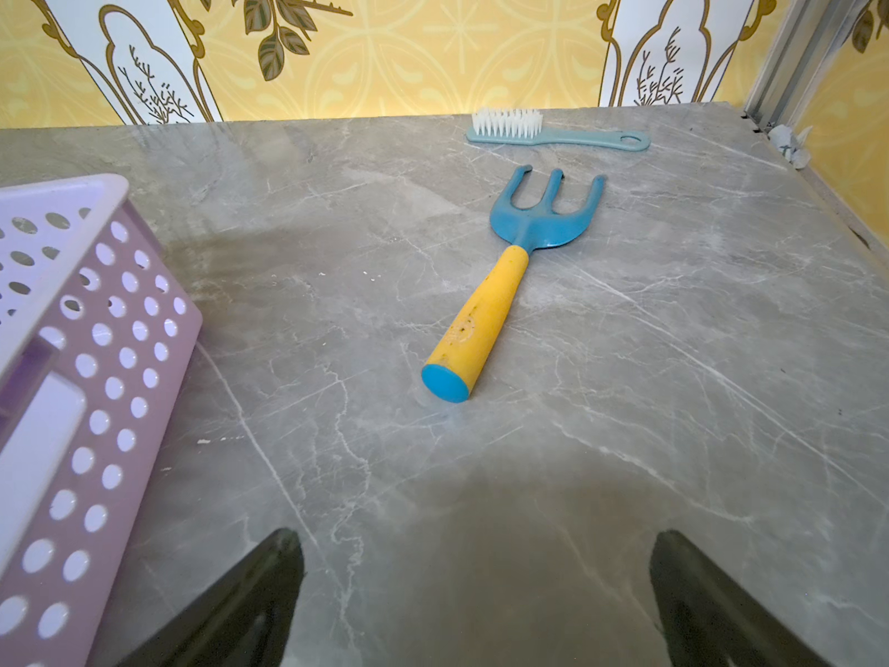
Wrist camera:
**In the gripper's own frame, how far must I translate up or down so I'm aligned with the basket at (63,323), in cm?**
3.2 centimetres up

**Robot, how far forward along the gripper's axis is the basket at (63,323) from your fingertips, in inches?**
~2.2 inches

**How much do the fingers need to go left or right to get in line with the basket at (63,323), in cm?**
14.3 centimetres left

